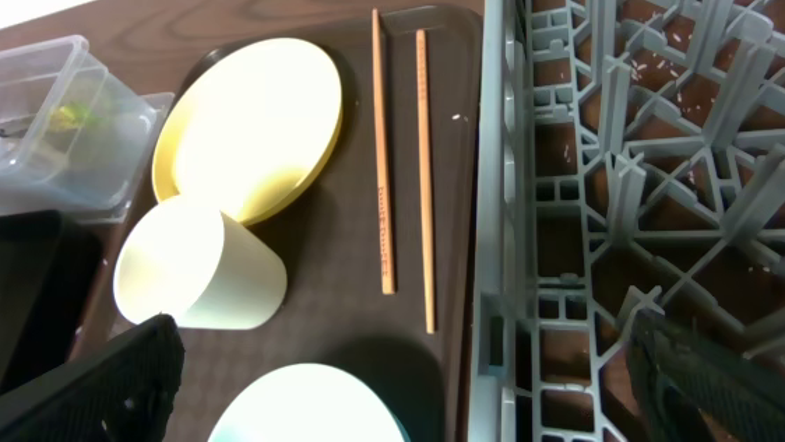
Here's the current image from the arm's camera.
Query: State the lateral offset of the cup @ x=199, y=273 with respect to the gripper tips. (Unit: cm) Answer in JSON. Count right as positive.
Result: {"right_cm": -10.9}
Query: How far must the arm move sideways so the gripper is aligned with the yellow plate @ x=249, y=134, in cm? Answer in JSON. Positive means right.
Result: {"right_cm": -13.0}
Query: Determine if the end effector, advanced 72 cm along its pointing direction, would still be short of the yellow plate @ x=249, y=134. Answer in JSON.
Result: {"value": false}
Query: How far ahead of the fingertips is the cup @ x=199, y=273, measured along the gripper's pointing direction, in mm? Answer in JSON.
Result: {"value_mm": 135}
